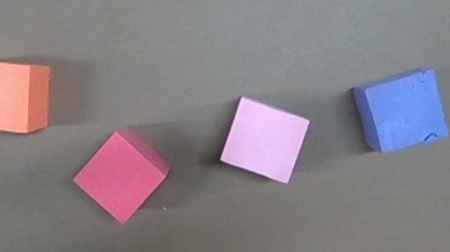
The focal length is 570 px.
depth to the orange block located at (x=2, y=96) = 49.8 cm
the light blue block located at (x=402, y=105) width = 6.8 cm
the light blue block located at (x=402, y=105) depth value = 48.8 cm
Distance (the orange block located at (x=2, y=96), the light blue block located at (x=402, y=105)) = 34.7 cm
